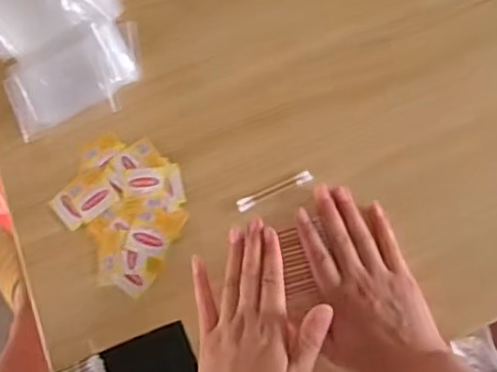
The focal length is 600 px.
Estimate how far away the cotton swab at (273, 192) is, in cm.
55.8
